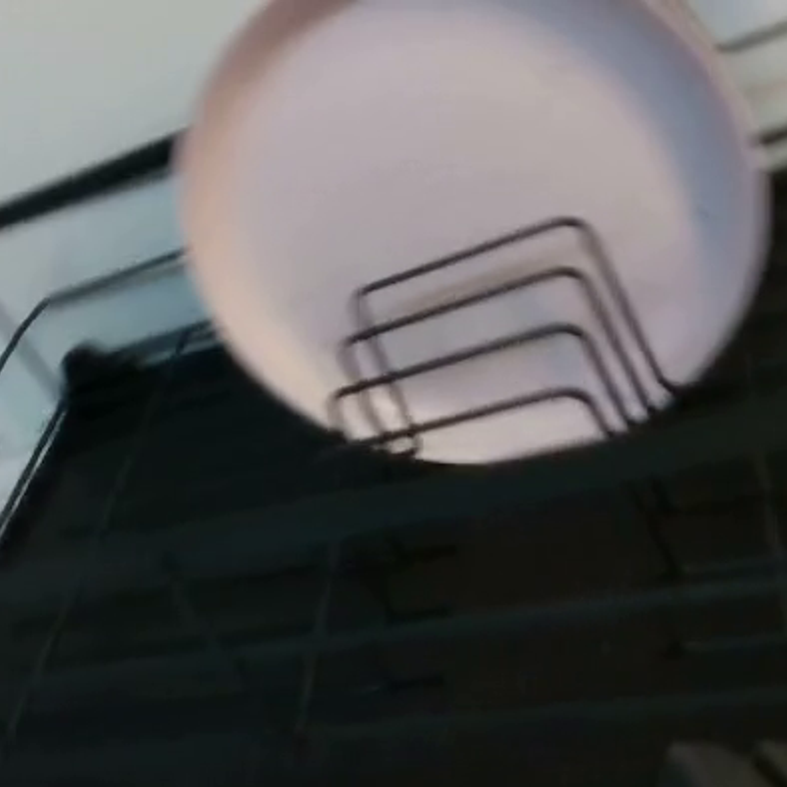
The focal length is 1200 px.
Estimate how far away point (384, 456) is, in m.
0.507
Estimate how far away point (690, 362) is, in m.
0.439
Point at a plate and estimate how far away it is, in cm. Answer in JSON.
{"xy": [372, 138], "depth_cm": 45.9}
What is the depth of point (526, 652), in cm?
40.3
